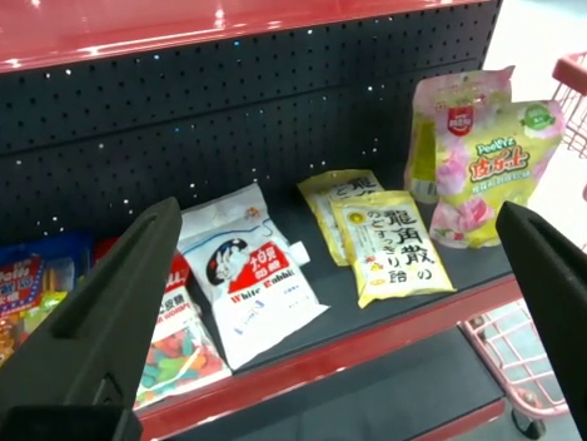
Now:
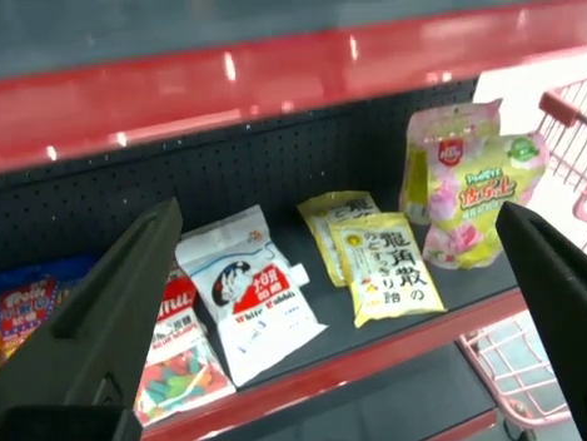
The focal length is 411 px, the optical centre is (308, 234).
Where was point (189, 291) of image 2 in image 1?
[182, 269]
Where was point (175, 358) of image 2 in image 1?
[167, 340]
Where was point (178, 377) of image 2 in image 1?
[170, 360]
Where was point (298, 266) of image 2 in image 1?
[298, 244]
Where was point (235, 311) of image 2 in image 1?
[231, 290]
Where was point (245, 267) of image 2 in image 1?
[242, 245]
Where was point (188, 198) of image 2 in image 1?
[181, 173]
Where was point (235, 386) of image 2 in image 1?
[231, 369]
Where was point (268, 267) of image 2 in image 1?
[266, 245]
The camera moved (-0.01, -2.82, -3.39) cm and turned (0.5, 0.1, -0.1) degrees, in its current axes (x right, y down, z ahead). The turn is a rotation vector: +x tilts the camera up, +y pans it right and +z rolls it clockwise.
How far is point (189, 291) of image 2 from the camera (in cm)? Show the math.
Match in image 1: (182, 269)
Lens distortion: small
With the camera's turn undone = (182, 269) rotated by (-0.5, -0.1, 0.1) degrees = (181, 272)
Parallax in y = 272 - 291 = -19 px
Pixels from centre = 272 - 234 = 38 px
Depth = (focal length * move down - pixels from centre * move ahead) / parallax = (411 * (-2.82) - 38 * (-3.39)) / (-19) = (-1159.02 - (-128.82)) / (-19) = -1030.2 / (-19) = 54.2 cm
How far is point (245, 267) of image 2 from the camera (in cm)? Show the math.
Match in image 1: (242, 245)
Lens distortion: small
With the camera's turn undone = (242, 245) rotated by (-0.5, -0.1, 0.1) degrees = (241, 248)
Parallax in y = 248 - 267 = -19 px
Pixels from centre = 248 - 234 = 14 px
Depth = (focal length * move down - pixels from centre * move ahead) / parallax = (411 * (-2.82) - 14 * (-3.39)) / (-19) = (-1159.02 - (-47.46)) / (-19) = -1111.56 / (-19) = 58.5 cm
